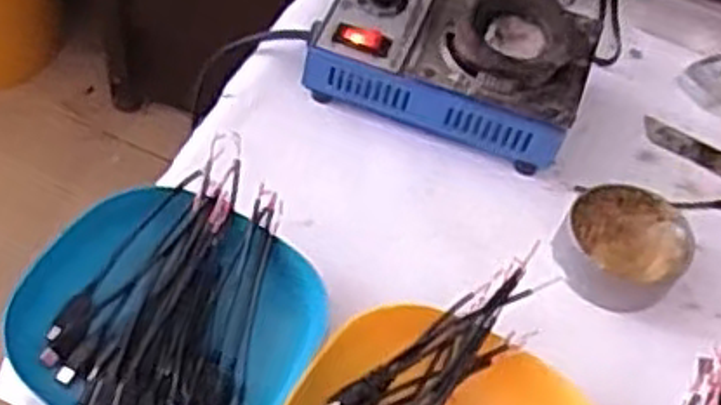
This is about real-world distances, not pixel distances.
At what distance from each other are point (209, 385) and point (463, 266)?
6.34 inches

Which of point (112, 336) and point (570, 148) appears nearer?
point (112, 336)

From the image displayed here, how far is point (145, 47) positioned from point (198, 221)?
682 mm

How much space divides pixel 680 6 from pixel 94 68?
0.774 meters

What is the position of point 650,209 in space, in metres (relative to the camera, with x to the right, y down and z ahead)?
(0.154, 0.005, 0.580)

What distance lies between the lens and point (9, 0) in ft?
3.842

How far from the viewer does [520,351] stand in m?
0.497

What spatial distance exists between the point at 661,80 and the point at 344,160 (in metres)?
0.211

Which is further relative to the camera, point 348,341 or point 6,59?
point 6,59

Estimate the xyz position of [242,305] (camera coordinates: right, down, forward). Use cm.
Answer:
(-5.8, 5.1, 49.9)

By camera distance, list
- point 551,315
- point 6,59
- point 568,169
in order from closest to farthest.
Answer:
point 551,315, point 568,169, point 6,59

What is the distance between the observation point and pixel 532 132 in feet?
1.918

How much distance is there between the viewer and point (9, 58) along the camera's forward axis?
122.1cm

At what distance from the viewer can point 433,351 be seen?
1.618ft

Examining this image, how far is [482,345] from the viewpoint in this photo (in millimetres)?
493

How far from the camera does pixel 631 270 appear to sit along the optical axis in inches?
22.15

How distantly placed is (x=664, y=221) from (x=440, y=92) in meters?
0.137

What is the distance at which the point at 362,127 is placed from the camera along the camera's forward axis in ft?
2.009

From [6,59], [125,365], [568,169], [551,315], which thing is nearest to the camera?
[125,365]

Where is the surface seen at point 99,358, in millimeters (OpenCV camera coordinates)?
(-125, 76, 475)

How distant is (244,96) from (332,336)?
188 millimetres

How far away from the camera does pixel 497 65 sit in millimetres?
585

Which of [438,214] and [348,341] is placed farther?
[438,214]
